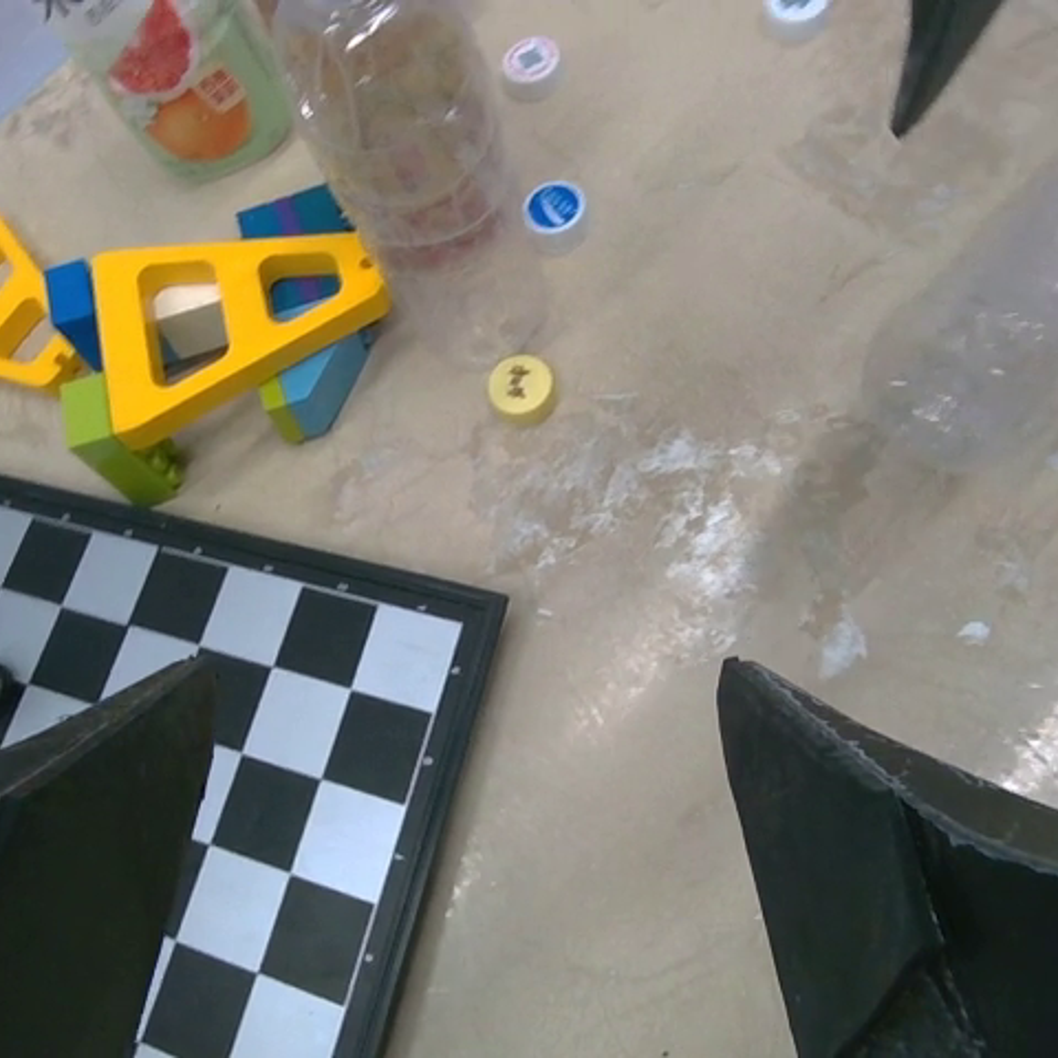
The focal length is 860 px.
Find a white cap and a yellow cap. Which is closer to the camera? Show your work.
White cap: at (534, 60), depth: about 43.4 cm
Yellow cap: at (521, 384), depth: about 37.5 cm
Depths: 37.5 < 43.4
Answer: yellow cap
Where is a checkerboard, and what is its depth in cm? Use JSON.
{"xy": [349, 662], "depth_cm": 34.0}
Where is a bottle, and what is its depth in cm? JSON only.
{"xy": [979, 364], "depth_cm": 34.7}
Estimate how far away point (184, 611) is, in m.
0.361
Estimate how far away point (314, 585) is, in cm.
35.4
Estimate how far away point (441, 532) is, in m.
0.373
